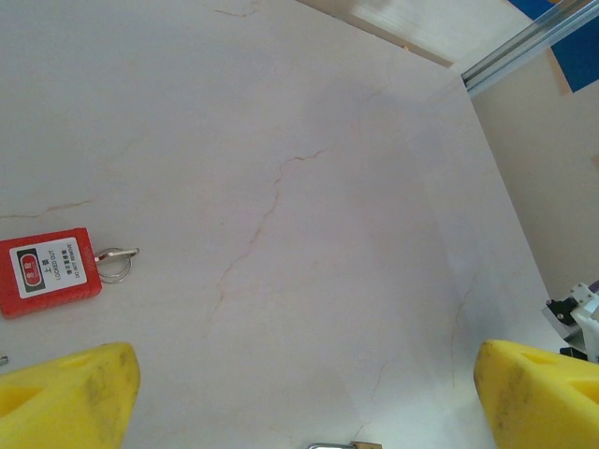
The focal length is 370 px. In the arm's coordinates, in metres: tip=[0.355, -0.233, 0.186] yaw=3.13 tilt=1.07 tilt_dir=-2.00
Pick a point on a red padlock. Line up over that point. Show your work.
Red padlock: pixel (49, 273)
Where the gripper would land: (137, 391)
Gap right in the picture ≈ -0.061 m
Gap up in the picture ≈ 0.054 m
Picture right, in the arm's axes = (cos(yaw), sin(yaw)) = (cos(3.13), sin(3.13)) = (-1.000, 0.012)
Picture up, in the arm's axes = (-sin(yaw), cos(yaw)) = (-0.012, -1.000)
Move = gap right × picture right + gap up × picture up = -0.061 × (-1.000, 0.012) + 0.054 × (-0.012, -1.000) = (0.060, -0.055) m
Target = tip + move = (0.355, -0.233) + (0.060, -0.055) = (0.415, -0.288) m
Distance to move = √(0.060² + (-0.055)²) = 0.081 m
Already lined up (within 0.02 m)? 0.081 ≥ 0.02, so no
